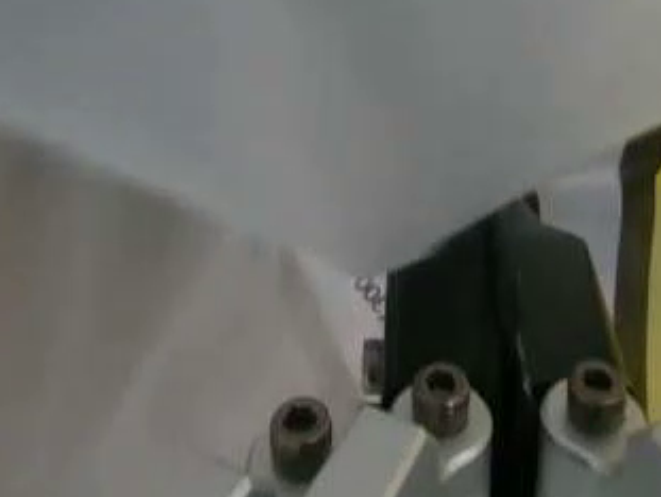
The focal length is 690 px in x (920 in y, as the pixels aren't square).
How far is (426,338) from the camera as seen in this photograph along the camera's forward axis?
101 mm

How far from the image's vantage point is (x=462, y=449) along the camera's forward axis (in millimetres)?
86

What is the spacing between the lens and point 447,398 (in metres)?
0.09

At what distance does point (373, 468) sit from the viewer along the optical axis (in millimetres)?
76

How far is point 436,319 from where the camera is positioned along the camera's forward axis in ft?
0.34
